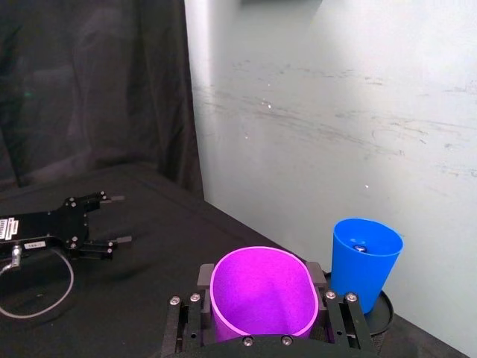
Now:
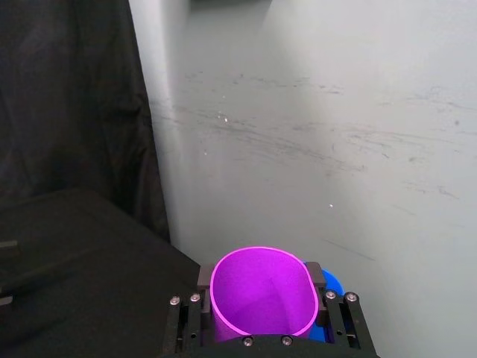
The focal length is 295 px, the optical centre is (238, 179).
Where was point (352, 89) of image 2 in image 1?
[395, 81]
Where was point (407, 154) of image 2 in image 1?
[443, 140]
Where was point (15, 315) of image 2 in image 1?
[113, 259]
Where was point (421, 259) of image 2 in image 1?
[449, 235]
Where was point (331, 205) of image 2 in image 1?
[367, 186]
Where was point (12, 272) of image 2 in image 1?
[98, 228]
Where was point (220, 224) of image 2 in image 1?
[256, 203]
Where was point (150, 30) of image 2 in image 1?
[198, 20]
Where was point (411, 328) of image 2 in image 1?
[435, 298]
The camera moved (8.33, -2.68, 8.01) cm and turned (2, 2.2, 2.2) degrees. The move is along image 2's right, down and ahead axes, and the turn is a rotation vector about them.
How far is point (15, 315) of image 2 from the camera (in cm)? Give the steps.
Match in image 1: (113, 259)
Lens distortion: small
Without the rotation = (113, 259) rotated by (-2, -2.2, -2.2) degrees = (101, 277)
Disparity in x = 101 − 15 = 86 px
Pixels from centre = 101 − 238 = -137 px
Depth = (focal length × move right − pixels from centre × move ahead) ÷ disparity = (295 × 8.33 − (-137) × 8.01) ÷ 86 = (2457.35 − (-1097.37)) ÷ 86 = 3554.72 ÷ 86 = 41.3 cm
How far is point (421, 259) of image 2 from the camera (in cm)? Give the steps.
Match in image 1: (449, 235)
Lens distortion: small
Without the rotation = (449, 235) rotated by (-2, -2.2, -2.2) degrees = (436, 236)
Disparity in y = 236 − 259 = -23 px
Pixels from centre = 236 − 179 = 57 px
Depth = (focal length × move down − pixels from centre × move ahead) ÷ disparity = (295 × (-2.68) − 57 × 8.01) ÷ (-23) = (-790.6 − 456.57) ÷ (-23) = -1247.17 ÷ (-23) = 54.2 cm
